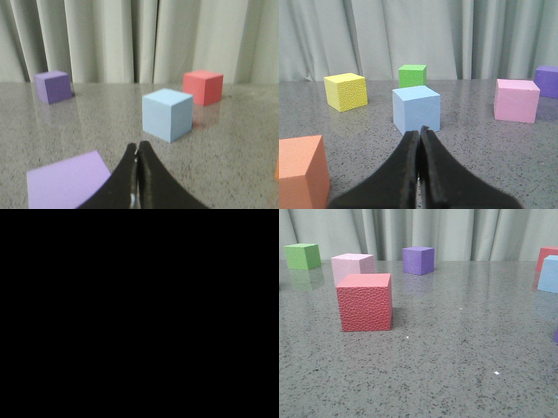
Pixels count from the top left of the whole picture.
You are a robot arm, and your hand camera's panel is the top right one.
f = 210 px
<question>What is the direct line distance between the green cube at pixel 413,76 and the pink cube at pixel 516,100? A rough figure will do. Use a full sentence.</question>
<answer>The distance separating the green cube at pixel 413,76 and the pink cube at pixel 516,100 is roughly 9 inches.</answer>
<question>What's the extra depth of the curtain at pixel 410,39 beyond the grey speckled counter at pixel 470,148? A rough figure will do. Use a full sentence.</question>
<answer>Subtracting the depth of the grey speckled counter at pixel 470,148 from that of the curtain at pixel 410,39 gives 13 inches.</answer>
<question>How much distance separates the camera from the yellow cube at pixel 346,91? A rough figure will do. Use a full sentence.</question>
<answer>The camera sees the yellow cube at pixel 346,91 at a depth of 16 inches.</answer>
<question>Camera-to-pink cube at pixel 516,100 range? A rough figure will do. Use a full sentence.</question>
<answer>Measured from the camera, the pink cube at pixel 516,100 is 14 inches away.</answer>
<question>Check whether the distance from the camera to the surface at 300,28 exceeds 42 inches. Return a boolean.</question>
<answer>False</answer>
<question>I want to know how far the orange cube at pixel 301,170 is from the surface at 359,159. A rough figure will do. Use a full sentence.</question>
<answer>The direct distance between the orange cube at pixel 301,170 and the surface at 359,159 works out to 5 inches.</answer>
